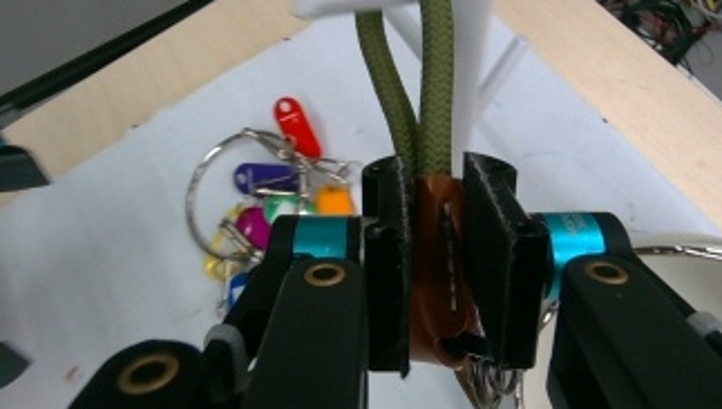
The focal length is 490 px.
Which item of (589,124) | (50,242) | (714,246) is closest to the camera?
(714,246)

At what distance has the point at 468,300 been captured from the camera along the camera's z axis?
0.294 ft

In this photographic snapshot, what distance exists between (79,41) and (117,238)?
3.851 ft

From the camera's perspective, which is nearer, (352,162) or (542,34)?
(352,162)

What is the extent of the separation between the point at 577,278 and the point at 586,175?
262 mm

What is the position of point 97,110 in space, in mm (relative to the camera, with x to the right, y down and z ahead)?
(-206, -74, 385)

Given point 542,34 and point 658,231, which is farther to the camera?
point 542,34

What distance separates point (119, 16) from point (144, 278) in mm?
1201

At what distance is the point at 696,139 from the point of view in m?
0.32

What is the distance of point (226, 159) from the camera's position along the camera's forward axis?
336mm

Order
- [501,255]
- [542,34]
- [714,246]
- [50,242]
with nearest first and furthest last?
[501,255] < [714,246] < [50,242] < [542,34]

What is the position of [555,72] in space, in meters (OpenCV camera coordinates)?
(0.135, -0.091, 0.325)

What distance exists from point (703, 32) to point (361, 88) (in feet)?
3.50

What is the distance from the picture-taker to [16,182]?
0.25m

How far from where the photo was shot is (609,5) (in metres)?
1.07

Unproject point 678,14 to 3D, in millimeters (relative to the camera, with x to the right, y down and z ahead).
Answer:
(706, -422, 1020)

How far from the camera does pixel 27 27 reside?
4.242 feet

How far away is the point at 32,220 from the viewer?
342mm

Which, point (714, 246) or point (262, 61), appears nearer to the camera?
point (714, 246)

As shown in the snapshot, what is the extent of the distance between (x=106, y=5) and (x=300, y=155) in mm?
1269

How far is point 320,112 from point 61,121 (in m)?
0.21

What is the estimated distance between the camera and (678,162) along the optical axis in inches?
12.32

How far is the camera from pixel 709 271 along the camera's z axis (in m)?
0.18
